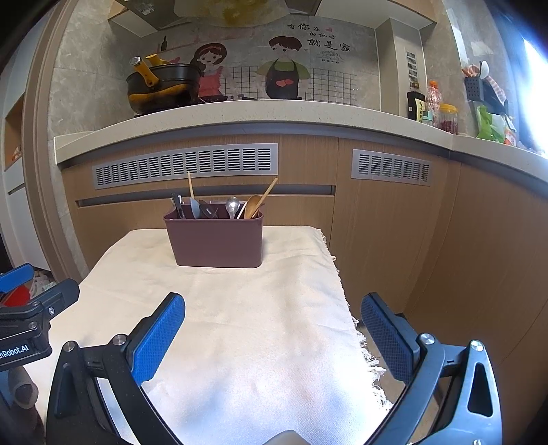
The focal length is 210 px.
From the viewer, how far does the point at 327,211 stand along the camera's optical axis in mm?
551

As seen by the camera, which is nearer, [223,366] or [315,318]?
[223,366]

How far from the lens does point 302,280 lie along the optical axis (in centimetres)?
34.7

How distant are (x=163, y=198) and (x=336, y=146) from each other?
483mm

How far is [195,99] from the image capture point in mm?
693

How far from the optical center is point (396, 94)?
0.716 metres

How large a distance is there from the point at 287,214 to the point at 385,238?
0.319 metres

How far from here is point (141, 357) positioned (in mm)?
60

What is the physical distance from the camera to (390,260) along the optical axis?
627mm

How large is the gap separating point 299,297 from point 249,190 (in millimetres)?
316

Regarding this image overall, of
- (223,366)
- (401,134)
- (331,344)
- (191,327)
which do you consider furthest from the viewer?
(401,134)

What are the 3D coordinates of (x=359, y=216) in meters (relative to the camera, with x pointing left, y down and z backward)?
(-0.242, -0.044, -0.558)

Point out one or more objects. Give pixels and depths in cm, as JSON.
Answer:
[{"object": "pot", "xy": [161, 87], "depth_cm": 51.5}, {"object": "cloth", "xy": [239, 308], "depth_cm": 30.1}, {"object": "kitchen counter", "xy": [274, 113], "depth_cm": 42.2}, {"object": "utensil holder", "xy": [215, 243], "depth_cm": 37.0}]

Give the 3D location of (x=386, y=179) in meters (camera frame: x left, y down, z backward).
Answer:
(-0.314, -0.147, -0.512)

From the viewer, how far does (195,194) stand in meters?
0.529

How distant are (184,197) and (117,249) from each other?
234 mm

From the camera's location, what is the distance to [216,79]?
0.829 meters

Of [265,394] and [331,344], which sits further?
[331,344]
